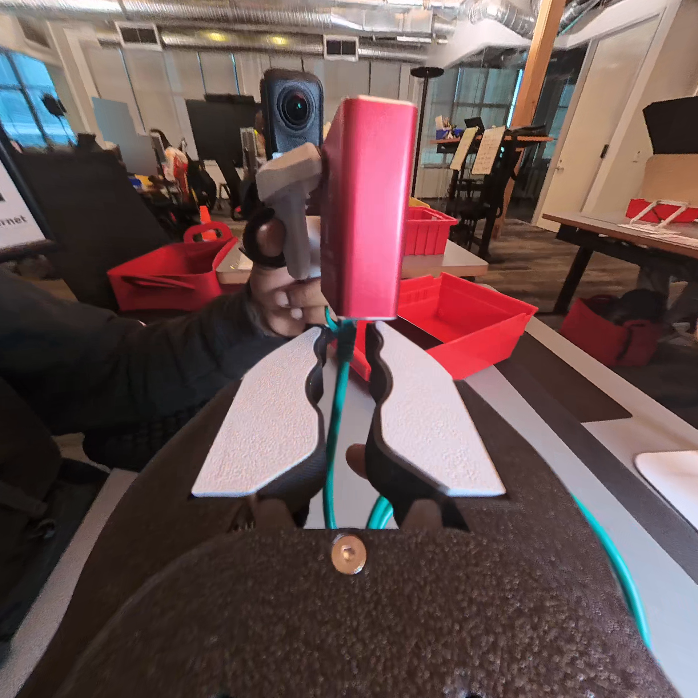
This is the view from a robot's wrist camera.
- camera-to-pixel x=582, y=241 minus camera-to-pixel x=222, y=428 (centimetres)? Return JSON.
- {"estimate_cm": 170.2}
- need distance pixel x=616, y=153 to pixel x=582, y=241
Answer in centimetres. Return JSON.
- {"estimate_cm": 341.1}
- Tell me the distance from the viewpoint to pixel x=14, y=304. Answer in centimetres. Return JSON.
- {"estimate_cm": 28.0}
